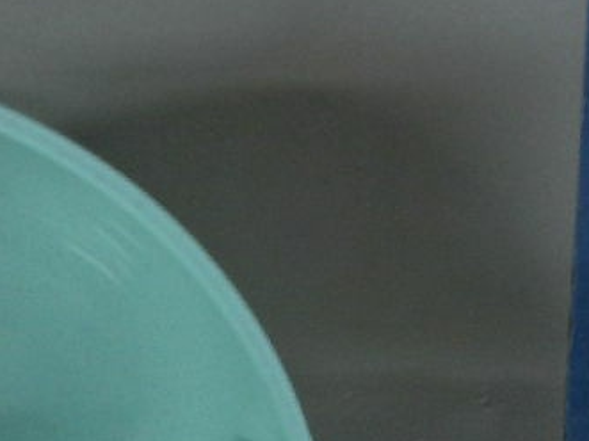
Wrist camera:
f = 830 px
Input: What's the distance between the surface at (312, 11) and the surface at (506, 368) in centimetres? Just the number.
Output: 9.1
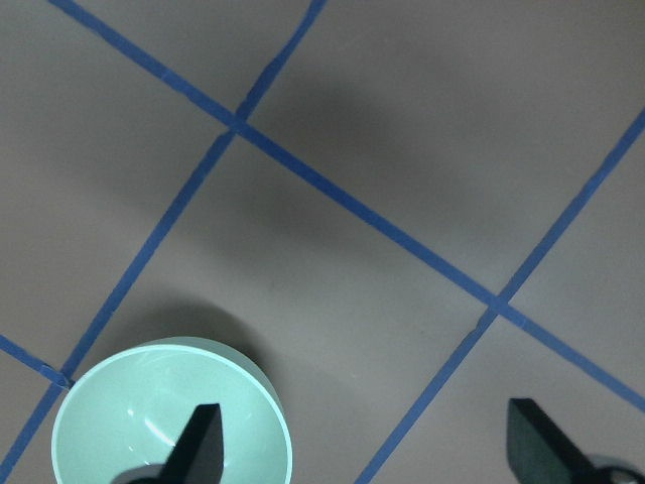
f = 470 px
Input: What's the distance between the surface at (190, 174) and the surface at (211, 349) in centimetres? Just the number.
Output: 12.3
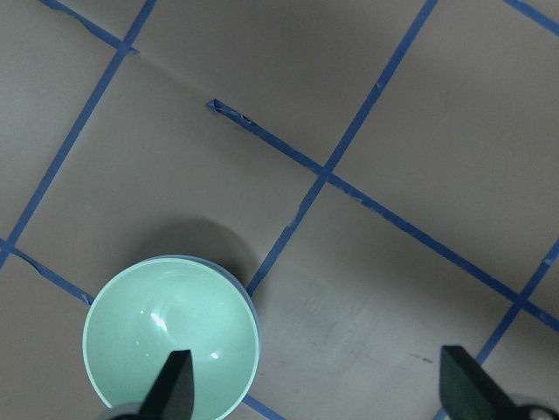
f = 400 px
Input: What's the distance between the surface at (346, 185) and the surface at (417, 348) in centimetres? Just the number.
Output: 18.4
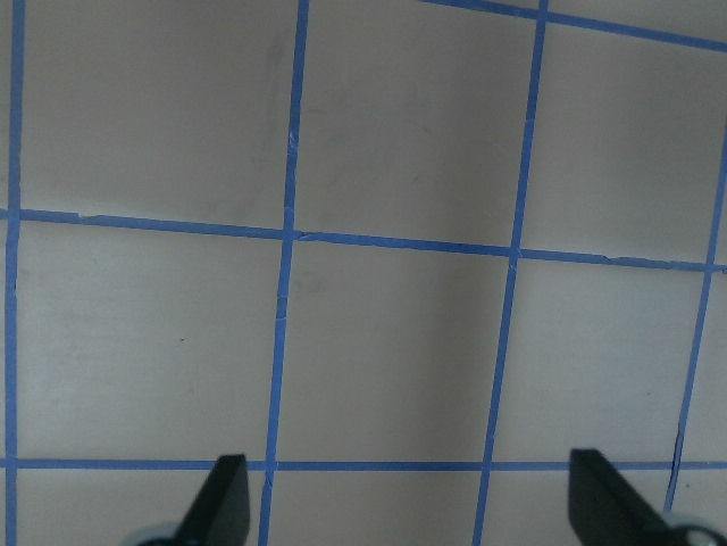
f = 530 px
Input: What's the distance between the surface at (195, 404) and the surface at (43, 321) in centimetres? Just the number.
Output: 16.0
